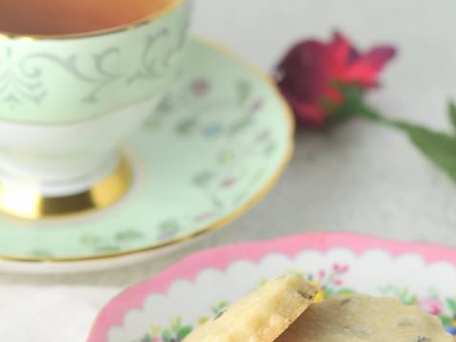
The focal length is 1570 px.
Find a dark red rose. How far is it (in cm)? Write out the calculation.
Position in the image: (325, 74)
Edge pixels: (283, 95), (392, 47)
Size in pixels = sqrt((392 - 283)^2 + (95 - 47)^2) = 119 px
Real size: about 4.7 cm
Depth = focal length * real size / size in pixels = 1570 * 4.7 / 119 = 62.0 cm
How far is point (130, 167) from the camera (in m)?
0.582
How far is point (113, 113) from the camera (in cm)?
53.1
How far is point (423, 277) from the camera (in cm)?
49.3
